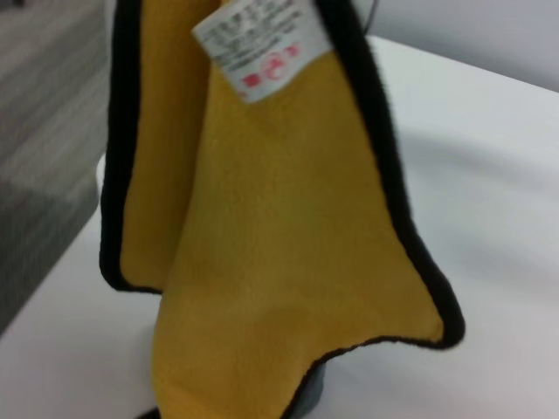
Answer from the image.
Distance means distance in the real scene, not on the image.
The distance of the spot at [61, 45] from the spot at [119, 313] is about 187.3 centimetres.
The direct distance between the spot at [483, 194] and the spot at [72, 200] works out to 122.8 centimetres.
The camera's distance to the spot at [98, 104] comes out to 175.7 centimetres.
